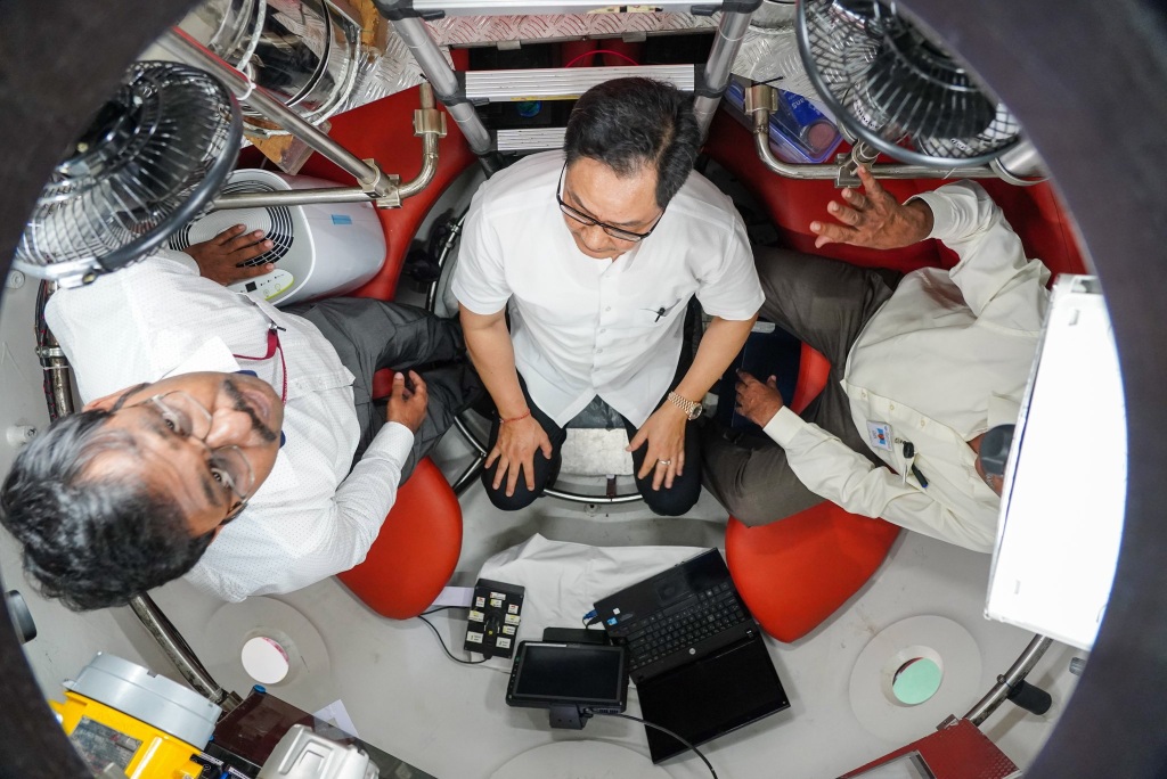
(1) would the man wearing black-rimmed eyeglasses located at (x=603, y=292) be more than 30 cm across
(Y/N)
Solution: Y.
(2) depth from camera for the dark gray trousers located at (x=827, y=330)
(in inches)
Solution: 84.0
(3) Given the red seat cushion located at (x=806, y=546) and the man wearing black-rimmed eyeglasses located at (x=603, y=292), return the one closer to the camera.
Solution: man wearing black-rimmed eyeglasses
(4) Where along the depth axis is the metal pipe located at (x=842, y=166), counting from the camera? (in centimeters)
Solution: 178.3
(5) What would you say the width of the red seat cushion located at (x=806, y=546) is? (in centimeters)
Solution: 34.1
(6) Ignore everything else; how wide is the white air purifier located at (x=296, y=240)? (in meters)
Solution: 0.252
